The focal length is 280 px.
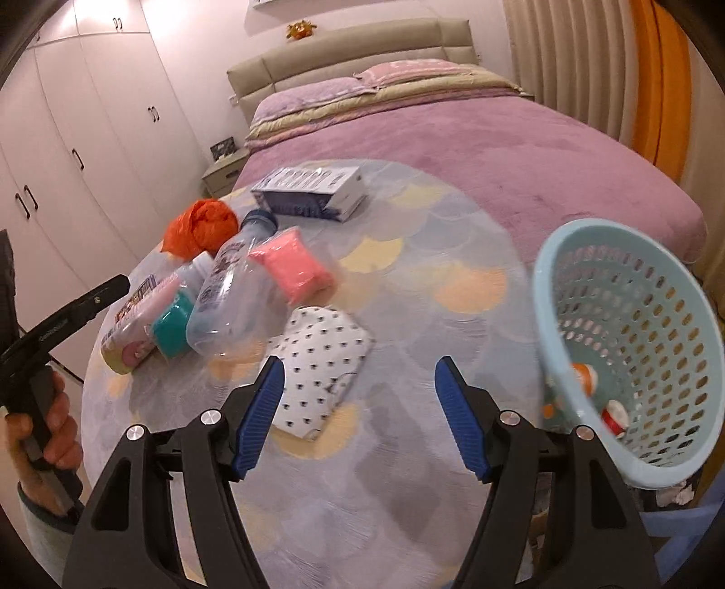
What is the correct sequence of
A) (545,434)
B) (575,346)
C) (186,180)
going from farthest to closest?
(186,180) → (575,346) → (545,434)

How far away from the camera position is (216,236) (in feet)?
0.970

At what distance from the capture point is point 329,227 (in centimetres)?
28.7

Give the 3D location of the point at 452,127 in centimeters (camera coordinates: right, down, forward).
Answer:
(35.7, -66.7, 93.4)

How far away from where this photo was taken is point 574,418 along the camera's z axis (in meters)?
0.117

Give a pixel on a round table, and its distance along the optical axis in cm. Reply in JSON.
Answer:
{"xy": [408, 453], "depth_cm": 14.0}

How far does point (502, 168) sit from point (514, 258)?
60.3 centimetres

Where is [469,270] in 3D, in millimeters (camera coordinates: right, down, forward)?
(84, -19, 210)

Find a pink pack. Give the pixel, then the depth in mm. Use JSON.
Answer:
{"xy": [292, 265], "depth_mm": 214}

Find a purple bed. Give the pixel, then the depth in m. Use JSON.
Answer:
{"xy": [499, 136], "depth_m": 0.810}

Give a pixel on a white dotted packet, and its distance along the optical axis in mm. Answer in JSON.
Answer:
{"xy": [317, 372], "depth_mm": 172}

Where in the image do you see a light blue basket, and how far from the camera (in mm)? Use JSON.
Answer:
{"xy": [544, 317], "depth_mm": 160}

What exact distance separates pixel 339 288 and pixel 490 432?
6.98 inches

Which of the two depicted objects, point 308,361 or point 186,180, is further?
point 186,180

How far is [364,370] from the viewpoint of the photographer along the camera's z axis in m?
0.180

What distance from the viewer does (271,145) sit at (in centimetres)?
132.6

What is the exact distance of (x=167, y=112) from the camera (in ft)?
4.571

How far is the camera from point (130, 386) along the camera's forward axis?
22.0 centimetres

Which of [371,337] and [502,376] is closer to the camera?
[502,376]

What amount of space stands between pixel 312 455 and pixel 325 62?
2237mm

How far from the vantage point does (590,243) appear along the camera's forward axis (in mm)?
221

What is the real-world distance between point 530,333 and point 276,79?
2220 millimetres
